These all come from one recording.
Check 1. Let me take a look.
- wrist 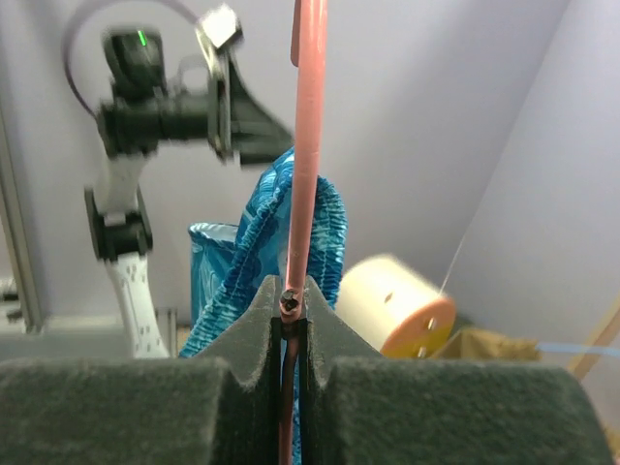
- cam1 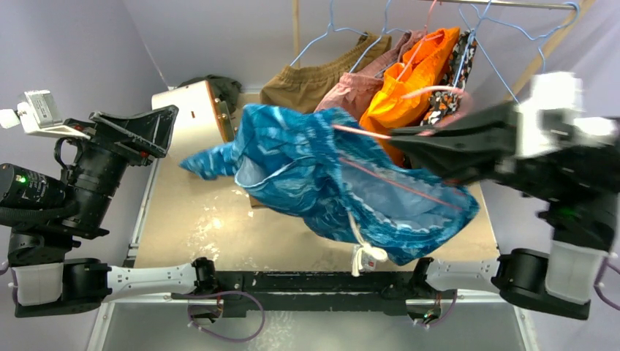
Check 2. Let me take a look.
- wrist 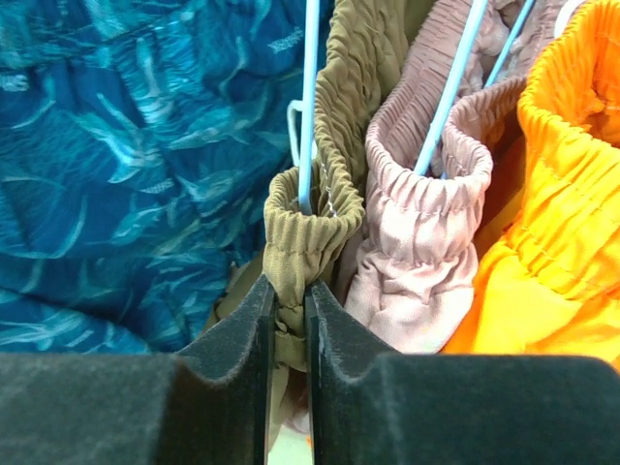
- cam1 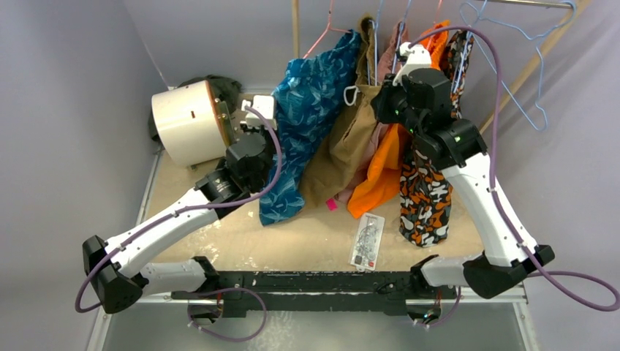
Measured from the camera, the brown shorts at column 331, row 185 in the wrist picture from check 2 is 140 mm away.
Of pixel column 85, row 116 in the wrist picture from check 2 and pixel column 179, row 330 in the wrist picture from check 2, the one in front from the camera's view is pixel column 85, row 116 in the wrist picture from check 2.
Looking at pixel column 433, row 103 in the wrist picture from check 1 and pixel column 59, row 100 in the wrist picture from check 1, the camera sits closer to pixel column 59, row 100 in the wrist picture from check 1.
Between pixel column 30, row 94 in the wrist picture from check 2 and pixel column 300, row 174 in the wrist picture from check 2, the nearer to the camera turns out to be pixel column 300, row 174 in the wrist picture from check 2.
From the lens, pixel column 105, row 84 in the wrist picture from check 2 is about 220 mm away.
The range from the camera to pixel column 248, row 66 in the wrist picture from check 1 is 757 mm.
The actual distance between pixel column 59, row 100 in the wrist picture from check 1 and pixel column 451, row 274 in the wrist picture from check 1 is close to 1016 mm.
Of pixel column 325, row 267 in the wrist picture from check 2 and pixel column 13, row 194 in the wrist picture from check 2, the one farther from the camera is pixel column 13, row 194 in the wrist picture from check 2.
